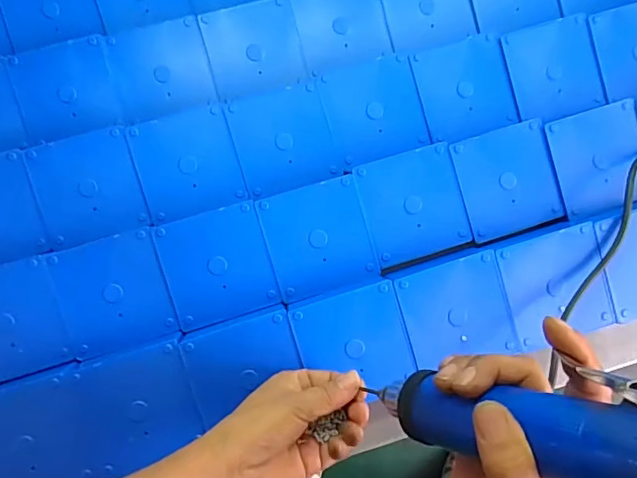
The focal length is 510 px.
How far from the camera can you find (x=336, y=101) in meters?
0.473

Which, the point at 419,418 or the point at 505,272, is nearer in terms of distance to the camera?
the point at 419,418

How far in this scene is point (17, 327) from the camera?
0.421m

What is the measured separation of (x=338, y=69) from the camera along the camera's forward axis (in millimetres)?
475

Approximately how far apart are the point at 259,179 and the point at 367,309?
0.157 metres

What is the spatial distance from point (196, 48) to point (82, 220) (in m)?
0.191

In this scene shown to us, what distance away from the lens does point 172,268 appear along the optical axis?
0.430 metres

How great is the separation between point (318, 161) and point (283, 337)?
0.550 ft

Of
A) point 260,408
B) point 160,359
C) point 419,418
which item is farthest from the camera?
point 160,359

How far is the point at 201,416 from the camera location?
408mm

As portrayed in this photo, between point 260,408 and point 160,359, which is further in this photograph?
point 160,359

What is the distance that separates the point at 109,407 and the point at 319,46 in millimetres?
377

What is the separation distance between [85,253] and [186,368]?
12.9 cm

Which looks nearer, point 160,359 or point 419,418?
point 419,418

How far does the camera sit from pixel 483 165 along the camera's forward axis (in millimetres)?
456

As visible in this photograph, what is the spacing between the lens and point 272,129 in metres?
0.464

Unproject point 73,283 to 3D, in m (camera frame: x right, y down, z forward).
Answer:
(-0.205, 0.037, 0.425)

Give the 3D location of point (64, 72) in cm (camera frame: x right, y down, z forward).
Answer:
(-23.6, -15.5, 47.1)

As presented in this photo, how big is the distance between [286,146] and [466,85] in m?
0.182

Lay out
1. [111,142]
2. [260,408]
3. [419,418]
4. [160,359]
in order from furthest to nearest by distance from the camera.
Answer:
[111,142] > [160,359] > [260,408] > [419,418]

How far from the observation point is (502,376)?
26.7cm

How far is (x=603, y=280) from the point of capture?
0.434 meters

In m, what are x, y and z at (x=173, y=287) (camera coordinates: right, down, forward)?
(-0.123, 0.042, 0.431)
